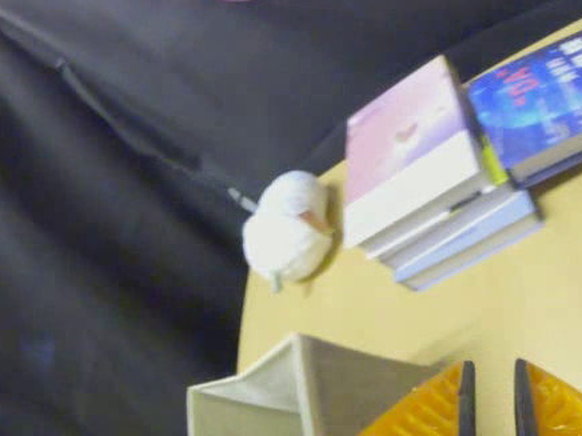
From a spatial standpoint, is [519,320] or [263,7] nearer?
[519,320]

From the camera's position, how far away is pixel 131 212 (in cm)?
84.6

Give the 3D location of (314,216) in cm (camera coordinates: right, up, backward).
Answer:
(3.3, 0.2, -62.1)

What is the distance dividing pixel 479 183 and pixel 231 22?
0.57 meters

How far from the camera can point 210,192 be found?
1006 mm

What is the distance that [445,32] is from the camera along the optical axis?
645 millimetres

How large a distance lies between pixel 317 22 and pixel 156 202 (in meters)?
0.50

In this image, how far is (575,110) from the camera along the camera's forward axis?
1.060 feet

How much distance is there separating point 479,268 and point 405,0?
506 mm

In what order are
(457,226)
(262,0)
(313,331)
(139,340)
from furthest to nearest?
(139,340) > (262,0) > (313,331) > (457,226)

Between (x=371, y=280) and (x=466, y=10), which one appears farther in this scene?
(x=466, y=10)

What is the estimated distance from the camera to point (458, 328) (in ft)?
1.28

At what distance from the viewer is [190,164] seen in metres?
0.98

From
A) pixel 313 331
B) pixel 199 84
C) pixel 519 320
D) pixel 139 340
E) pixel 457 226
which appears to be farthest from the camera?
pixel 199 84

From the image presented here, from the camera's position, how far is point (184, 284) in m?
0.86

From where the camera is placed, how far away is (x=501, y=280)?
1.231 ft

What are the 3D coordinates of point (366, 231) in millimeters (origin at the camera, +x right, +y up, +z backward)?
(73, -15, -422)

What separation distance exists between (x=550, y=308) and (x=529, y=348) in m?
0.04

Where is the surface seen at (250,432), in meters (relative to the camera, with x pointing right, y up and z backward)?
(-0.066, -0.243, -0.404)

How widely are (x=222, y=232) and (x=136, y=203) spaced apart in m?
0.21

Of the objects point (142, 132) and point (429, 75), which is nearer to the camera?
point (429, 75)

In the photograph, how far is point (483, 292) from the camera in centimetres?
38.6

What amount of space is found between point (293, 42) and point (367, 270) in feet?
1.53
